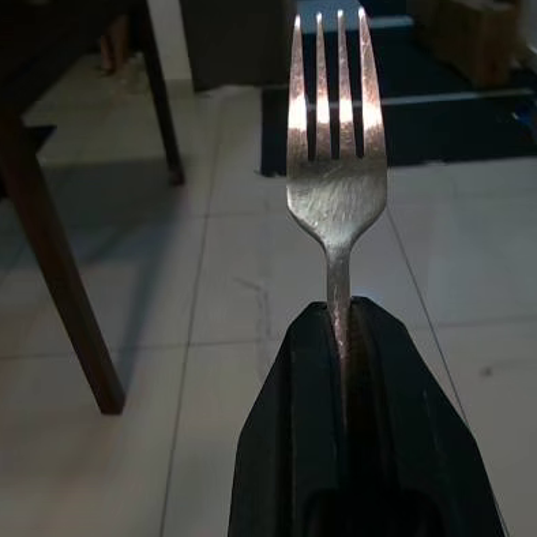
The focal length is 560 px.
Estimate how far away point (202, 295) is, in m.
1.348
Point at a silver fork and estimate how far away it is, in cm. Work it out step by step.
Position in the image: (337, 195)
Edge pixels: (292, 213), (379, 213)
Size in the image = 379 − 292 = 87 px
True size ≈ 2.0 cm
Distance = focal length × true size / size in the image = 560 × 2.0 / 87 = 12.9 cm
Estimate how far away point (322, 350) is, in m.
0.087
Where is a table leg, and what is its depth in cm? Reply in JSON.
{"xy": [12, 150], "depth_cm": 77.1}
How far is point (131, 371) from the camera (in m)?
1.173
